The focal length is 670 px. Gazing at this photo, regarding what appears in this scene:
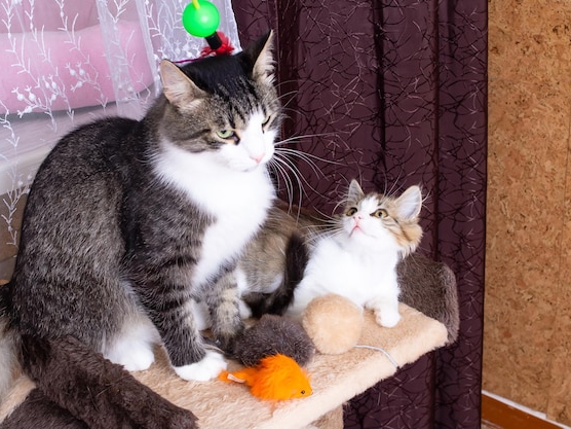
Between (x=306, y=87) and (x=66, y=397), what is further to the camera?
(x=306, y=87)

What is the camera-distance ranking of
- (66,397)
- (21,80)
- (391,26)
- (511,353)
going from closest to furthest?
(66,397), (21,80), (391,26), (511,353)

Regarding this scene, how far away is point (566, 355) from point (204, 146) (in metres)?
1.44

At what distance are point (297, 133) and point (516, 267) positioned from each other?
2.76ft

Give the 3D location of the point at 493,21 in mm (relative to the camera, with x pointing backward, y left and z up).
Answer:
(-1853, -575, 534)

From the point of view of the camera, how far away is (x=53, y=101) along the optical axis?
1.34 metres

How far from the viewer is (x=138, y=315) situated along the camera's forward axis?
1208mm

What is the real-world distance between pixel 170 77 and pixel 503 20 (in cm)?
115

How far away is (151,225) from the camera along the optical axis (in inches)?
43.8

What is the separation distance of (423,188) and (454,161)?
156 millimetres

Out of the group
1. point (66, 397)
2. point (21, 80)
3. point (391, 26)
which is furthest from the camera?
point (391, 26)

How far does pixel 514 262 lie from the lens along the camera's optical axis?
2.04 metres

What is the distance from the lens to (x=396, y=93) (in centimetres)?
165

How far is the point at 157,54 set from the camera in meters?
1.45

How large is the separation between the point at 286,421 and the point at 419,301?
510 mm

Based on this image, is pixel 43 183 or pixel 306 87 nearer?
pixel 43 183

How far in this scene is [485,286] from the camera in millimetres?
2117

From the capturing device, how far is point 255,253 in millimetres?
1411

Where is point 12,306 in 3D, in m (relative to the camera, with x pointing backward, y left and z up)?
(-1.20, 0.49, -0.17)

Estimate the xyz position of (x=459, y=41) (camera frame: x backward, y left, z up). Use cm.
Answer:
(-168, -44, 43)

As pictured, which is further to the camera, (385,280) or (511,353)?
(511,353)

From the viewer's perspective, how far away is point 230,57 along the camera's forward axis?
3.70 ft

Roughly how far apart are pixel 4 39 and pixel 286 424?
863 mm
